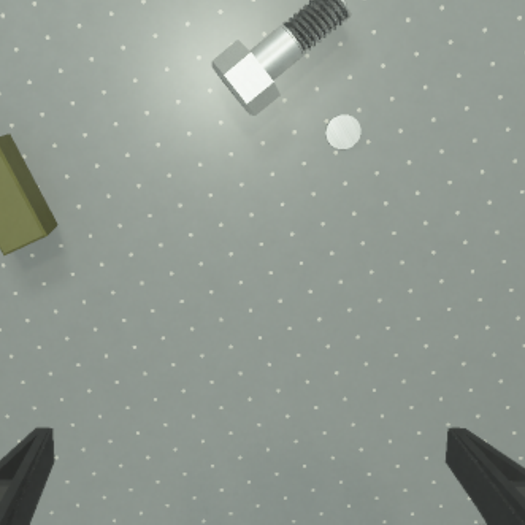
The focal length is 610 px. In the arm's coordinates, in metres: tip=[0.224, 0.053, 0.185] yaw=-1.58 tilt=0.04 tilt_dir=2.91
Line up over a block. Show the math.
Block: pixel (5, 194)
Spot straight below the gripper: (218, 204)
Error right in the picture ≈ -0.112 m
Error up in the picture ≈ 0.011 m
Picture right, in the arm's axes = (cos(yaw), sin(yaw)) = (cos(-1.58), sin(-1.58)) = (-0.009, -1.000)
Picture up, in the arm's axes = (-sin(yaw), cos(yaw)) = (1.000, -0.009)
Move = error right × picture right + error up × picture up = -0.112 × (-0.009, -1.000) + 0.011 × (1.000, -0.009) = (0.012, 0.112) m
New position = tip + move = (0.224, 0.053) + (0.012, 0.112) = (0.236, 0.165) m
Distance to move = √(0.012² + 0.112²) = 0.113 m
Lined up already (within 0.02 m)? 0.113 ≥ 0.02, so no
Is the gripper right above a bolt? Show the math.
Bolt: pixel (278, 51)
Spot straight below the gripper: (218, 204)
Error right in the picture ≈ 0.028 m
Error up in the picture ≈ 0.082 m
Picture right, in the arm's axes = (cos(yaw), sin(yaw)) = (cos(-1.58), sin(-1.58)) = (-0.009, -1.000)
Picture up, in the arm's axes = (-sin(yaw), cos(yaw)) = (1.000, -0.009)
Move = error right × picture right + error up × picture up = 0.028 × (-0.009, -1.000) + 0.082 × (1.000, -0.009) = (0.082, -0.029) m
New position = tip + move = (0.224, 0.053) + (0.082, -0.029) = (0.306, 0.024) m
Distance to move = √(0.082² + (-0.029)²) = 0.087 m
Lined up (within 0.02 m)? 0.087 ≥ 0.02, so no
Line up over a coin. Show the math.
Coin: pixel (343, 132)
Spot straight below the gripper: (218, 204)
Error right in the picture ≈ 0.068 m
Error up in the picture ≈ 0.041 m
Picture right, in the arm's axes = (cos(yaw), sin(yaw)) = (cos(-1.58), sin(-1.58)) = (-0.009, -1.000)
Picture up, in the arm's axes = (-sin(yaw), cos(yaw)) = (1.000, -0.009)
Move = error right × picture right + error up × picture up = 0.068 × (-0.009, -1.000) + 0.041 × (1.000, -0.009) = (0.040, -0.068) m
New position = tip + move = (0.224, 0.053) + (0.040, -0.068) = (0.264, -0.015) m
Distance to move = √(0.040² + (-0.068)²) = 0.079 m
Lined up already (within 0.02 m)? 0.079 ≥ 0.02, so no
